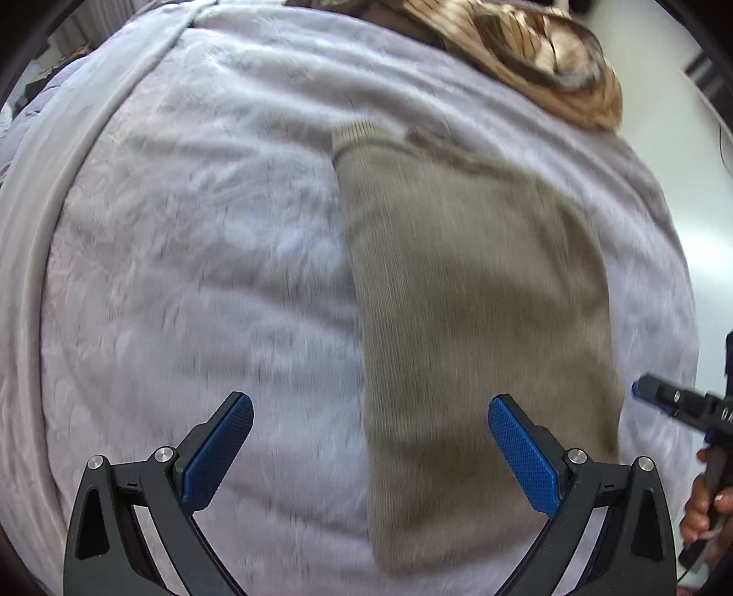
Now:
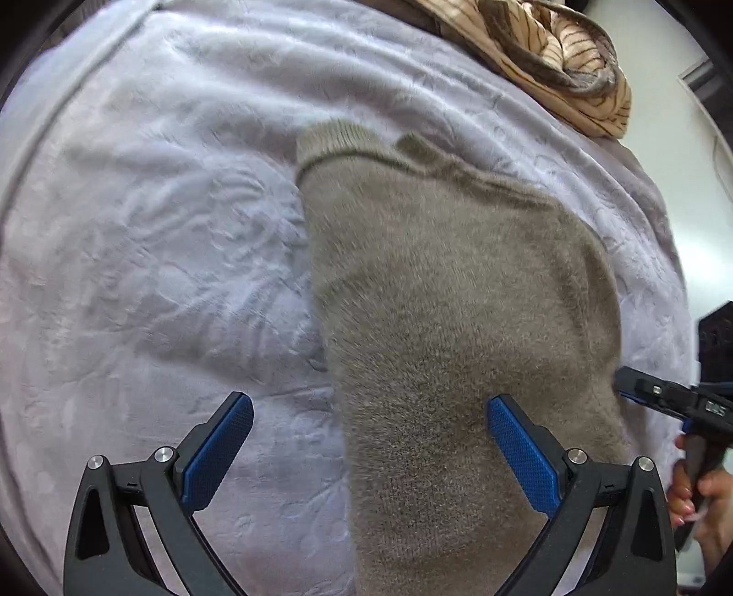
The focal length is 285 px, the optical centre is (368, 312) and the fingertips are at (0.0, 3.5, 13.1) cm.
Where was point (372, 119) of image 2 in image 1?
[387, 120]
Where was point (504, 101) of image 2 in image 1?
[495, 101]
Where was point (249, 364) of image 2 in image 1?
[294, 287]
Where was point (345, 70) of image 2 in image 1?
[365, 84]
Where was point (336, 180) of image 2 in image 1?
[360, 162]
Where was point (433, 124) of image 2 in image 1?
[434, 123]
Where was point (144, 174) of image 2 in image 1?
[210, 158]
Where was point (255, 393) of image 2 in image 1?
[295, 309]
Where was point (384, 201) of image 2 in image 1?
[395, 176]
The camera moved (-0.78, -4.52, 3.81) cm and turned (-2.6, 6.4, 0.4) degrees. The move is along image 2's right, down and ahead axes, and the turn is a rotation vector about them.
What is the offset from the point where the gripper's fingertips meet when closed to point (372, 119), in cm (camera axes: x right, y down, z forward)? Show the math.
Match in image 1: (387, 120)
Lens distortion: too large to triangulate
Estimated depth ~ 15.9 cm
Right of the camera ~ 0.3 cm
Down from the camera ~ -12.9 cm
From the fingertips = (right, down, depth) - fingertips = (0.3, -12.9, 15.9) - (0.0, 3.5, 13.1) = (0.3, -16.4, 2.8) cm
Between the fingers? no
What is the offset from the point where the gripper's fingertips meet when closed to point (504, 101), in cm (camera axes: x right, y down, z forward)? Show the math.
Match in image 1: (495, 101)
Lens distortion: too large to triangulate
Estimated depth ~ 18.5 cm
Right of the camera ~ 12.5 cm
Down from the camera ~ -19.4 cm
From the fingertips = (right, down, depth) - fingertips = (12.5, -19.4, 18.5) - (0.0, 3.5, 13.1) = (12.5, -22.9, 5.4) cm
Between the fingers? no
